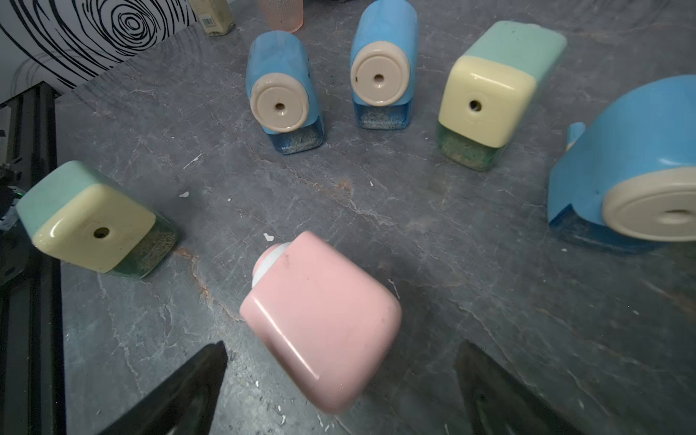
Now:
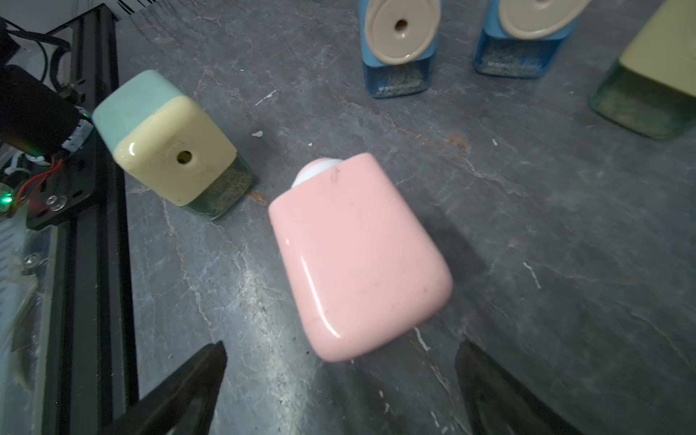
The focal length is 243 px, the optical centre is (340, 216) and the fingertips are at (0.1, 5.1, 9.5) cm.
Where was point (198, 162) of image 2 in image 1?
[116, 234]
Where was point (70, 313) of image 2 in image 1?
[1, 389]
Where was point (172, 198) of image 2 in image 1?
[94, 267]
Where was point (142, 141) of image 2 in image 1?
[58, 226]
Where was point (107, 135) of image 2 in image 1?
[27, 223]
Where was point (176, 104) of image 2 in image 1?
[90, 192]
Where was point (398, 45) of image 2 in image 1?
[283, 120]
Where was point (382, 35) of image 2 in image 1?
[267, 114]
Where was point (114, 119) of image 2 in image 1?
[34, 209]
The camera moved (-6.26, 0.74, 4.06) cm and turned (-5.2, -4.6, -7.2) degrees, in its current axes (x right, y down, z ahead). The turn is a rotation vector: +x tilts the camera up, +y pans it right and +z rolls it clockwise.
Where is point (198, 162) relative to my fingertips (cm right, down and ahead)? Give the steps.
Match in image 1: (116, 234)
Lens distortion: small
With the camera's turn undone = (116, 234) rotated by (5.2, 4.6, 7.2) degrees = (150, 186)
Shift in x = 150 - 198 = -48 px
Pixels from centre = 150 - 340 = -190 px
Depth = (focal length × move right - pixels from centre × move ahead) / shift = (243 × (-6.26) - (-190) × 4.06) / (-48) = (-1521.18 - (-771.4)) / (-48) = -749.78 / (-48) = 15.6 cm
Right of the camera ≈ -9.1 cm
Down from the camera ≈ -3.3 cm
From the fingertips = (right, down, depth) - fingertips = (-9.1, -3.3, 15.6) - (0.1, 5.1, 9.5) = (-9.2, -8.4, 6.1) cm
Between the fingers? no
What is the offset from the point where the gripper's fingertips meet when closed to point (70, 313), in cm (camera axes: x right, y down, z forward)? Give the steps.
Match in image 1: (1, 389)
Lens distortion: small
With the camera's turn undone = (1, 389) rotated by (5.2, 4.6, 7.2) degrees = (52, 308)
Shift in x = 52 - 70 = -18 px
Pixels from centre = 52 - 340 = -288 px
Depth = (focal length × move right - pixels from centre × move ahead) / shift = (243 × (-6.26) - (-288) × 4.06) / (-18) = (-1521.18 - (-1169.28)) / (-18) = -351.9 / (-18) = 19.5 cm
Right of the camera ≈ -21.7 cm
Down from the camera ≈ 7.2 cm
From the fingertips = (right, down, depth) - fingertips = (-21.7, 7.2, 19.5) - (0.1, 5.1, 9.5) = (-21.8, 2.1, 10.0) cm
Between the fingers? no
